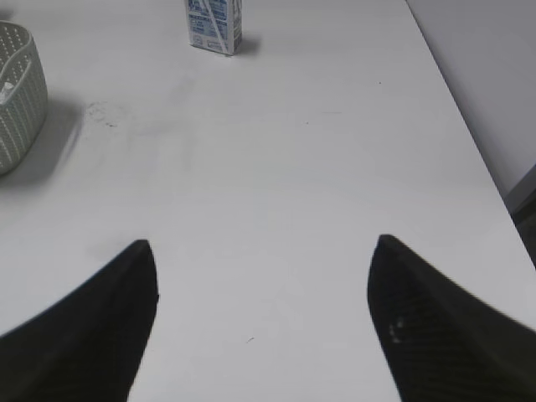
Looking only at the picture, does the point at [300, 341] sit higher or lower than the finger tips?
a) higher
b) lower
b

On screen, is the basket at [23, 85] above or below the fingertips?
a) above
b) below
a

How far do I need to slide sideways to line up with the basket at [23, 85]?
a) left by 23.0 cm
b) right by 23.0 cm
a

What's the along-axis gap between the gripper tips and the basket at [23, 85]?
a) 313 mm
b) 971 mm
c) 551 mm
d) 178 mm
a

